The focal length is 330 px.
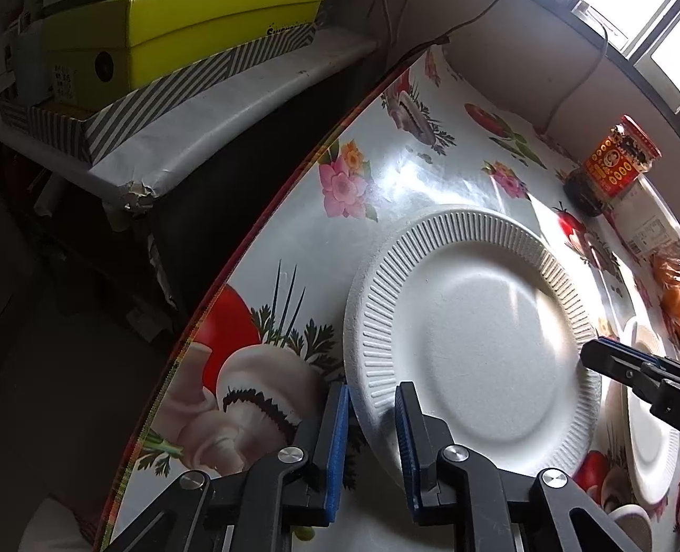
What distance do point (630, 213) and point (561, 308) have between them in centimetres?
30.8

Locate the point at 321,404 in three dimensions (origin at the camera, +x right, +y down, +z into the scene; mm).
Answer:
(-8, 53, 126)

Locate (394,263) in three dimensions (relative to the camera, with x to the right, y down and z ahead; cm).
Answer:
(2.6, -0.6, 15.3)

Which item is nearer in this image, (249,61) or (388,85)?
(388,85)

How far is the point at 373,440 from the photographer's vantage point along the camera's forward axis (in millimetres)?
112

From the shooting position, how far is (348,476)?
11.2 centimetres

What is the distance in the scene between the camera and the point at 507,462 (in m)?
0.126

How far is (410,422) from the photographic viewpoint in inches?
3.56

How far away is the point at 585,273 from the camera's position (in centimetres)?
23.8

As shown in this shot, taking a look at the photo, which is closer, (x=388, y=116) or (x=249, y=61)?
(x=388, y=116)

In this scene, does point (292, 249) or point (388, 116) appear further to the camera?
point (388, 116)

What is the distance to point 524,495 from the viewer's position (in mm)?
57

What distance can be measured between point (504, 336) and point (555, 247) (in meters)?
0.136

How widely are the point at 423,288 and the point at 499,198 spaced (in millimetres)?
147

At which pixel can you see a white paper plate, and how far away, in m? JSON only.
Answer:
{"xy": [476, 336], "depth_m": 0.159}

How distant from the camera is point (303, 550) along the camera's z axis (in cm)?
9.1

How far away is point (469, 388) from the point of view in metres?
0.144

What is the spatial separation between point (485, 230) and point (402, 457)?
0.142m
